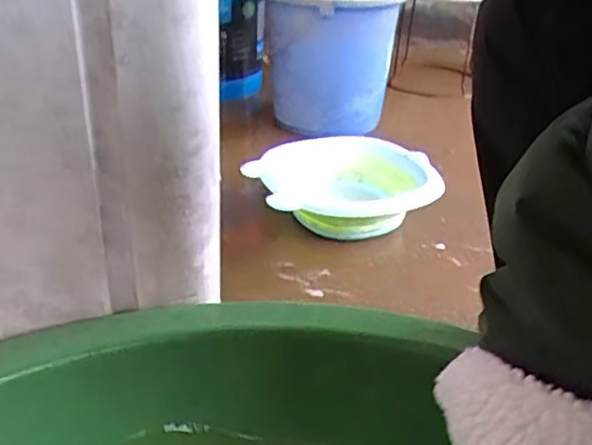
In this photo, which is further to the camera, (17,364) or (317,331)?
(317,331)

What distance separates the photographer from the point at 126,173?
432 mm

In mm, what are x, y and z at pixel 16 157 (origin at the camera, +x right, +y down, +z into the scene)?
(-182, -42, 402)

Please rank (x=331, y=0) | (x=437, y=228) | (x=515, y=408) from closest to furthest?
(x=515, y=408), (x=437, y=228), (x=331, y=0)

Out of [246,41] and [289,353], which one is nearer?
[289,353]

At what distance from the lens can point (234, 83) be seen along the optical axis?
57.69 inches

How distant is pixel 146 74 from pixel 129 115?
0.030 m

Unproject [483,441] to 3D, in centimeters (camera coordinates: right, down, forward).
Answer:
(8.6, 10.1, 28.4)

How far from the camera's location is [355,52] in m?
1.255

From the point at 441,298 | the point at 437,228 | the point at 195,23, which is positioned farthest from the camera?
the point at 437,228

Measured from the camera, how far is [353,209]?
0.873m

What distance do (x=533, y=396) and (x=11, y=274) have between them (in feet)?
1.169

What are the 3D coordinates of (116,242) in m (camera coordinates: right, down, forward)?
(-0.132, 0.015, 0.453)

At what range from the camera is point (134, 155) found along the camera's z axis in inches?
16.85

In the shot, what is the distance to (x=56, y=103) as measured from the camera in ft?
1.289

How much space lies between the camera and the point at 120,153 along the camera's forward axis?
425 millimetres

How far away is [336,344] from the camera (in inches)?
18.61

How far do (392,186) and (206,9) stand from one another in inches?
28.33

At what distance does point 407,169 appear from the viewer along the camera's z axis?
106.7cm

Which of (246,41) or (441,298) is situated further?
(246,41)

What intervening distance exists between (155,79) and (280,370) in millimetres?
234

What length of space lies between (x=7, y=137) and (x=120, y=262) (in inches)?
4.72

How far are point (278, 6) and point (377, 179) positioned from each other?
0.431 metres
